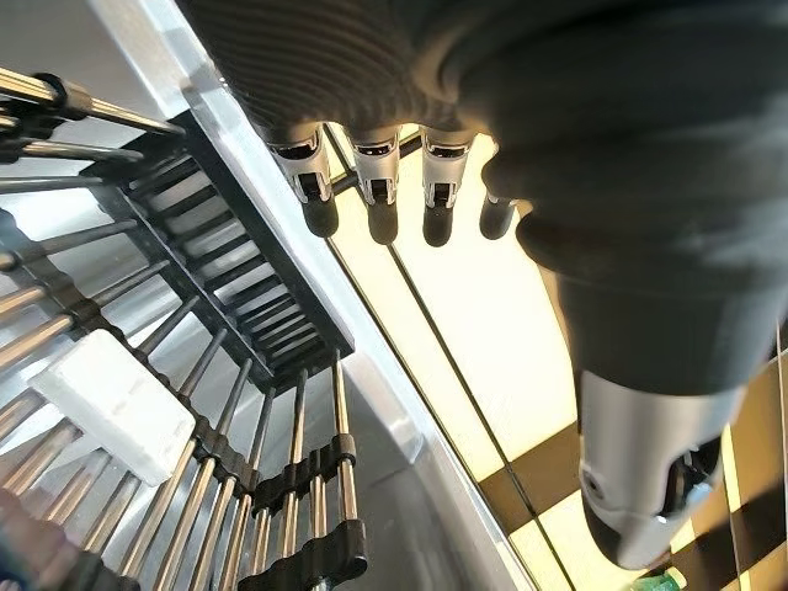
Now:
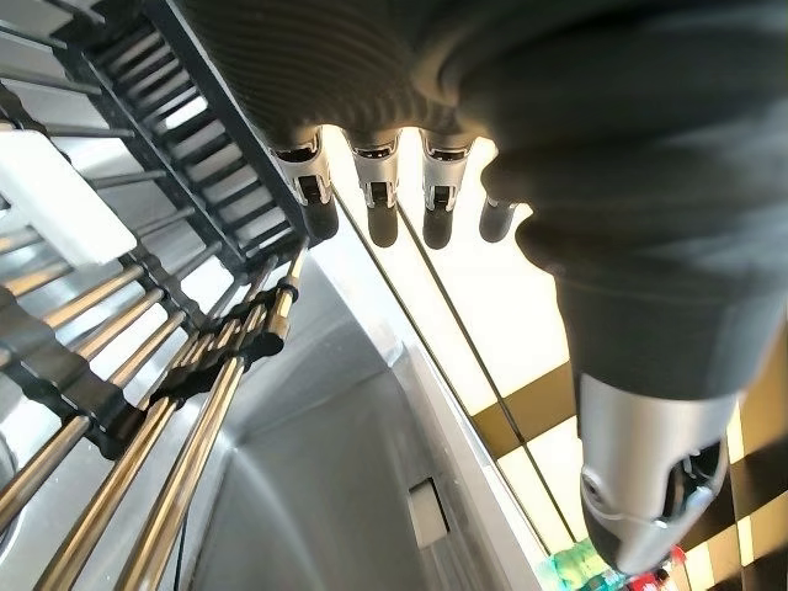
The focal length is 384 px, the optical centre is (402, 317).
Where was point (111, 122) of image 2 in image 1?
[147, 254]
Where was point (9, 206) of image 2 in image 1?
[81, 433]
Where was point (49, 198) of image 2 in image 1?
[121, 414]
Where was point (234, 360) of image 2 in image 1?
[317, 586]
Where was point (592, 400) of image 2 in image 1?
on the gripper
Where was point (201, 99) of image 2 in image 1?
[239, 225]
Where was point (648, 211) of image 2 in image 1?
on the gripper
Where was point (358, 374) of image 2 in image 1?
[380, 473]
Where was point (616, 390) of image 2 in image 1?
on the gripper
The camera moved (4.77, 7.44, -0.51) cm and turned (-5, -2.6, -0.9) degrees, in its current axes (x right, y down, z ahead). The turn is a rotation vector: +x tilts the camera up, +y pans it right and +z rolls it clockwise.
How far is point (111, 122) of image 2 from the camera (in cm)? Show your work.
Same point in image 1: (147, 254)
Lens distortion: small
Corrected for the turn = (147, 254) rotated by (5, 2.6, 0.9) degrees = (168, 217)
Disparity in y = 217 - 122 = 95 px
Pixels from centre = 217 - 317 = -100 px
Depth = (focal length × move down - pixels from centre × move ahead) / disparity = (384 × 7.44 - (-100) × (-0.51)) / 95 = (2856.96 - 51) / 95 = 2805.96 / 95 = 29.5 cm
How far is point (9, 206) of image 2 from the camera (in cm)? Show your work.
Same point in image 1: (81, 433)
Lens distortion: small
Corrected for the turn = (81, 433) rotated by (5, 2.6, 0.9) degrees = (114, 389)
Disparity in y = 389 - 206 = 183 px
Pixels from centre = 389 - 317 = 72 px
Depth = (focal length × move down - pixels from centre × move ahead) / disparity = (384 × 7.44 - 72 × (-0.51)) / 183 = (2856.96 - (-36.72)) / 183 = 2893.68 / 183 = 15.8 cm
